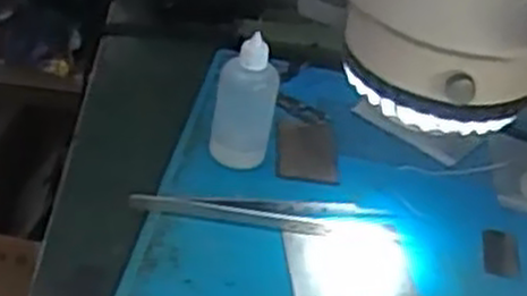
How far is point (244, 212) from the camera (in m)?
0.49
